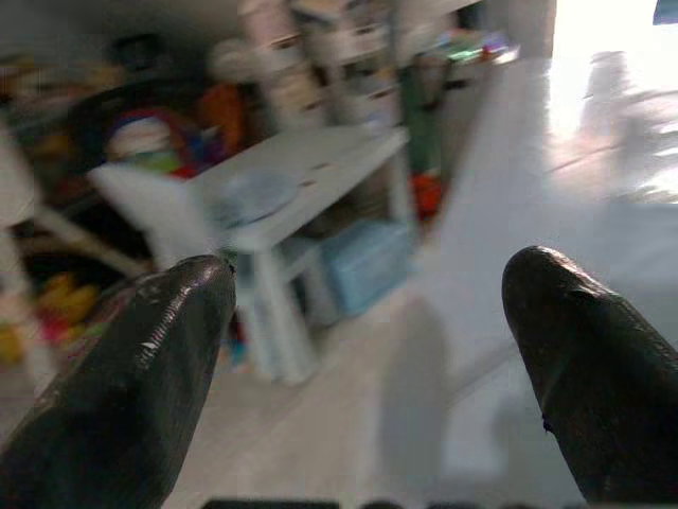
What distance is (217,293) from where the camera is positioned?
0.294 feet

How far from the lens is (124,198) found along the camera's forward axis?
38.56 inches

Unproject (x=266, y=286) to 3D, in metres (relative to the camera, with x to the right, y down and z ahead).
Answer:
(-0.170, 0.079, 0.965)

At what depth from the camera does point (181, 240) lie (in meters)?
0.939

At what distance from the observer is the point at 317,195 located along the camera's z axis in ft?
3.328

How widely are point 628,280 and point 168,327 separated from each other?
0.217m

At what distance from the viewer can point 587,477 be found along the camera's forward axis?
0.231 feet

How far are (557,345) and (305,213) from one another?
92.7 centimetres

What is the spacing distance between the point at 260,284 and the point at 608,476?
94.3cm

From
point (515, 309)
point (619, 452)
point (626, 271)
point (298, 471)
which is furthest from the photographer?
point (298, 471)

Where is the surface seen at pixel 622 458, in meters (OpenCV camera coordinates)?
(0.041, 0.030, 0.063)

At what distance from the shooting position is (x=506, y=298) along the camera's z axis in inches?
4.05

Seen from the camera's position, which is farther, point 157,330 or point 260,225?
point 260,225

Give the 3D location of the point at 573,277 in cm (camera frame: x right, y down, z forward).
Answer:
(4.5, 0.5, 8.3)

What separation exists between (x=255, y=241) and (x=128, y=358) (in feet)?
2.852

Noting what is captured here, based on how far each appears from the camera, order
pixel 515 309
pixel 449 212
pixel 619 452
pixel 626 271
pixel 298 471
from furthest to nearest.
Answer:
pixel 298 471 > pixel 449 212 > pixel 626 271 > pixel 515 309 > pixel 619 452

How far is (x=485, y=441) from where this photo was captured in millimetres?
147

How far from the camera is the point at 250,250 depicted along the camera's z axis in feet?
3.044

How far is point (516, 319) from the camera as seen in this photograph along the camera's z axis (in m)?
0.096

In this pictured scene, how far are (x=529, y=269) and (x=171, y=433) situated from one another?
0.255ft

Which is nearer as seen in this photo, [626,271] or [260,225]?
[626,271]

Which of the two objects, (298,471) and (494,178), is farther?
(298,471)
